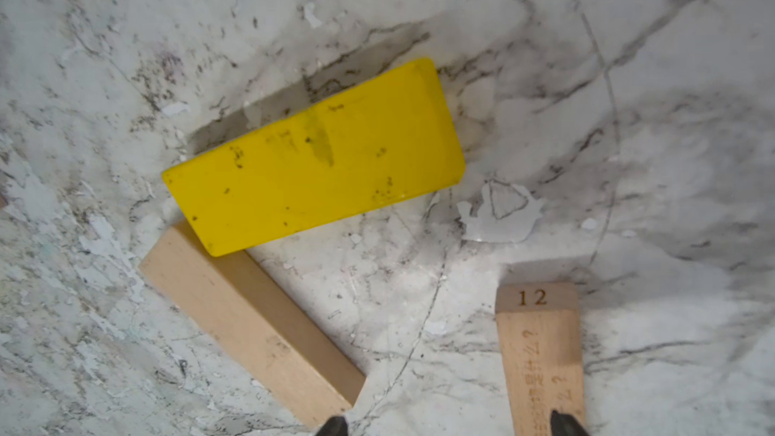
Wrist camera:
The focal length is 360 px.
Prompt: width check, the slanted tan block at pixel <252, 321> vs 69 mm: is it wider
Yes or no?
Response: no

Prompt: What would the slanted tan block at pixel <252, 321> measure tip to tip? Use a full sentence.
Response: End to end, the slanted tan block at pixel <252, 321> spans about 89 mm.

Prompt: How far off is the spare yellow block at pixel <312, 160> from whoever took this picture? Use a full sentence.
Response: The distance between the lens and the spare yellow block at pixel <312, 160> is 98 mm.

